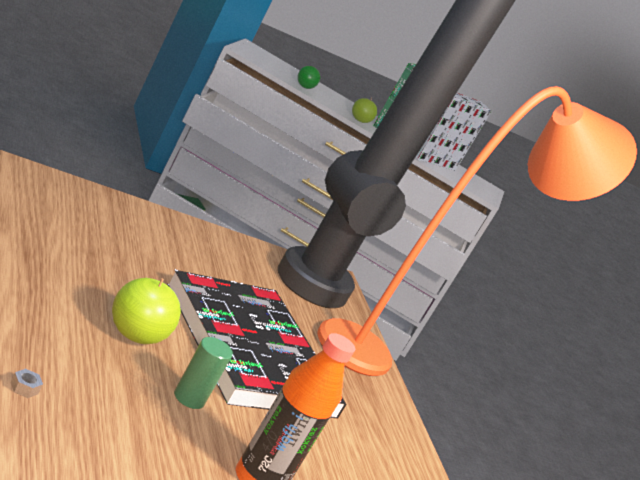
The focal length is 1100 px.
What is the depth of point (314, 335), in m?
1.495
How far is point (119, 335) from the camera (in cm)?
125.9
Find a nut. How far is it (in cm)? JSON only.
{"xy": [26, 383], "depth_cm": 107.8}
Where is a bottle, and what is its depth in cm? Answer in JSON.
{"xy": [297, 415], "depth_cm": 109.1}
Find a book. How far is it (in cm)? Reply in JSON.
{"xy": [248, 334], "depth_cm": 135.6}
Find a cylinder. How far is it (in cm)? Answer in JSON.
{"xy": [203, 373], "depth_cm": 118.4}
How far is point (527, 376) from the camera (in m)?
3.612
